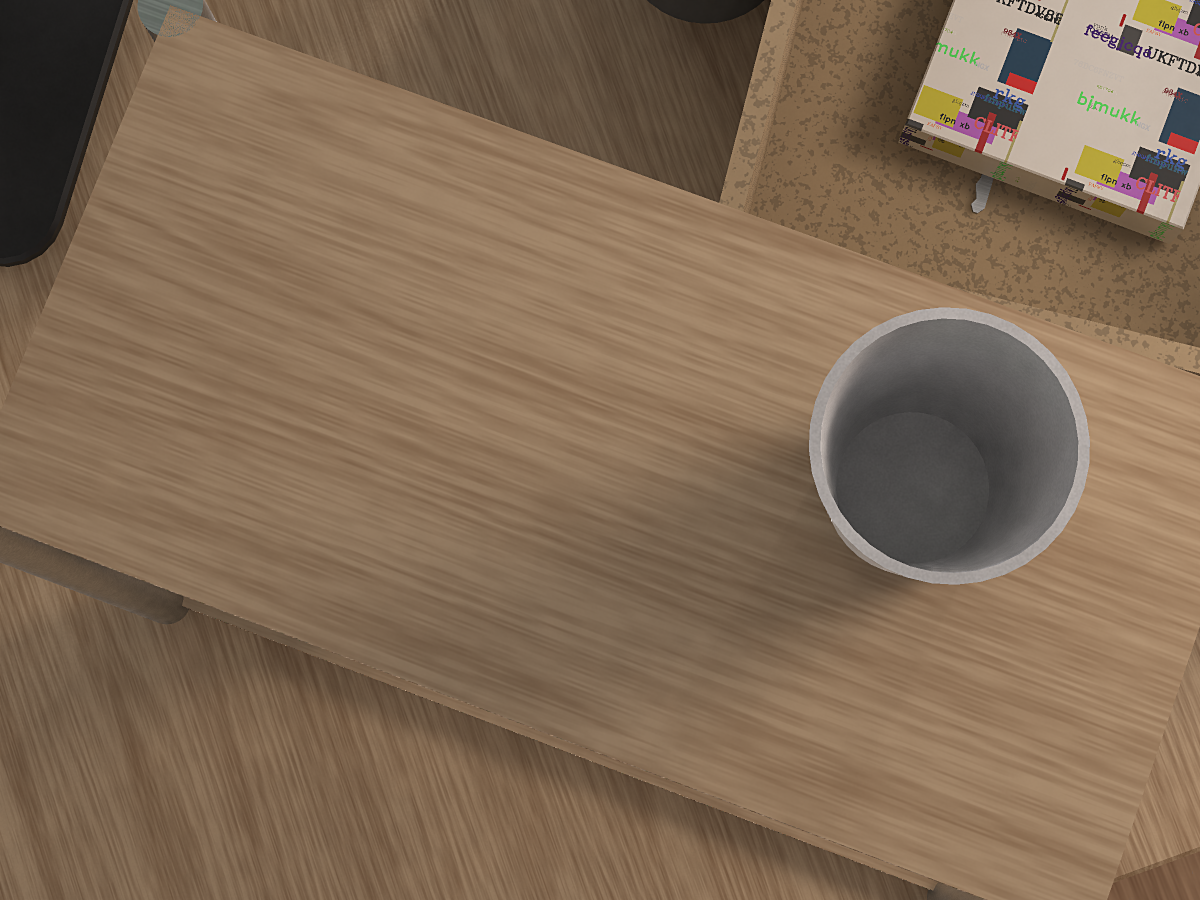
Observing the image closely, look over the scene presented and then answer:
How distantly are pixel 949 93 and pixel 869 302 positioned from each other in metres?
0.323

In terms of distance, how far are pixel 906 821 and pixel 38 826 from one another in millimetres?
456

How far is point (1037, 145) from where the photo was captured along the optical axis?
996mm

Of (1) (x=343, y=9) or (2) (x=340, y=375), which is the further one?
(1) (x=343, y=9)

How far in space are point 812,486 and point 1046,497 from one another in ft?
0.289

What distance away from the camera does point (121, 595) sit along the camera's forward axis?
0.891 meters

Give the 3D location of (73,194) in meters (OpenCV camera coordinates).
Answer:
(-0.232, -0.113, 1.036)

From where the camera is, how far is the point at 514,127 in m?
1.037

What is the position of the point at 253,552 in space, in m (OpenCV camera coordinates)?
(-0.103, 0.030, 0.696)

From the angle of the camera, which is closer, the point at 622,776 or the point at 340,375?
the point at 340,375

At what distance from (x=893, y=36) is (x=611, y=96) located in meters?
0.127

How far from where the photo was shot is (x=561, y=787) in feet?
3.259

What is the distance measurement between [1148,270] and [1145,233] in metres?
0.016

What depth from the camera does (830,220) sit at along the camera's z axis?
1.025m

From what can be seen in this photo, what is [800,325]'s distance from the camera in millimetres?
703

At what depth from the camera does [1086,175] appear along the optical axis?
39.13 inches

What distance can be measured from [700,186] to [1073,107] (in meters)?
0.163

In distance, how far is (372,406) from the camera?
0.702 m

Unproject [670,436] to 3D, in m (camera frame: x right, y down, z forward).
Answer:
(0.021, -0.004, 0.699)

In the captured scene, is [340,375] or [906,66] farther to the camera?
[906,66]

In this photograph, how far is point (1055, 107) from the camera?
99.9 centimetres
